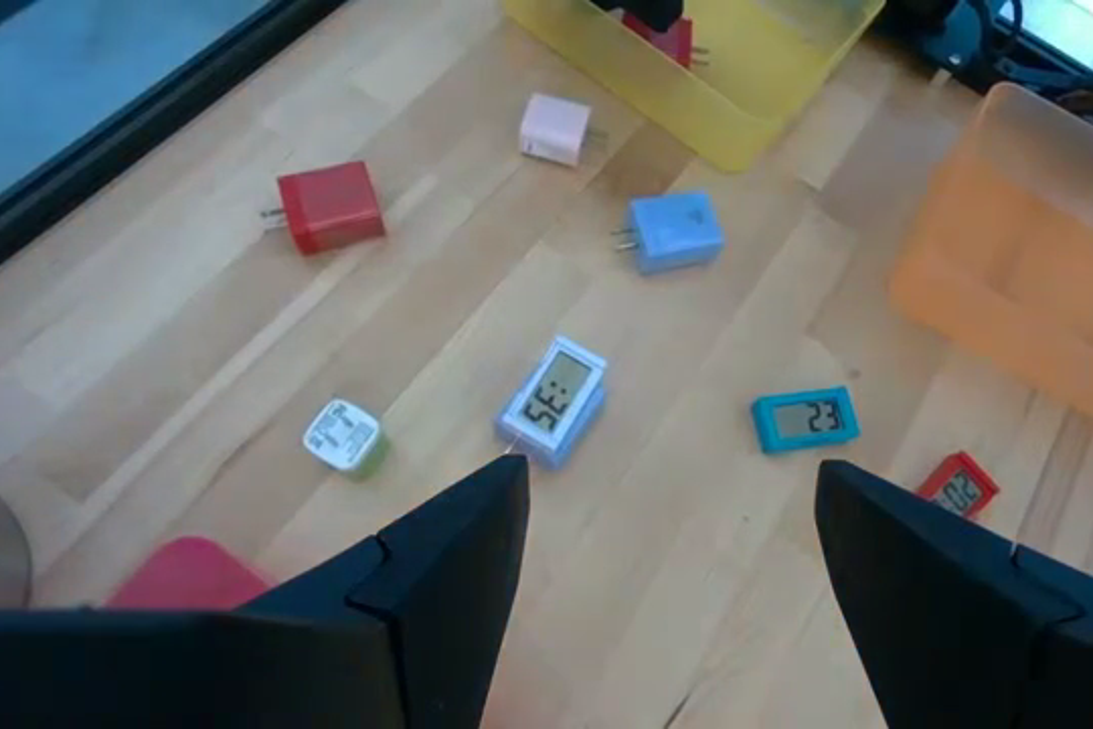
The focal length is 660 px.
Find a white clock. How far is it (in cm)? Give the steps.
Position in the image: (555, 397)
Edge pixels: (526, 382), (589, 423)
Span in pixels = sqrt((589 - 526)^2 + (423 - 382)^2) = 75 px
Real span: about 4.4 cm
Distance = focal length * real span / span in pixels = 660 * 4.4 / 75 = 38.7 cm
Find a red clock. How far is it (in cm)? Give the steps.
Position in the image: (956, 487)
Edge pixels: (936, 466), (980, 511)
Span in pixels = sqrt((980 - 936)^2 + (511 - 466)^2) = 63 px
Real span: about 3.8 cm
Distance = focal length * real span / span in pixels = 660 * 3.8 / 63 = 39.8 cm
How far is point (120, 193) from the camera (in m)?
0.418
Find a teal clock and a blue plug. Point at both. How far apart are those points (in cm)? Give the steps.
Teal clock: at (810, 418), depth: about 42.2 cm
Blue plug: at (673, 229), depth: about 43.9 cm
Gap across the image: about 15.2 cm
Depth gap = 43.9 - 42.2 = 1.7 cm
Distance = sqrt(gap across the image^2 + depth gap^2) = sqrt(15.2^2 + 1.7^2) = 15.3 cm
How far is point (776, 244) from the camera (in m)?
0.480
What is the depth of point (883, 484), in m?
0.093
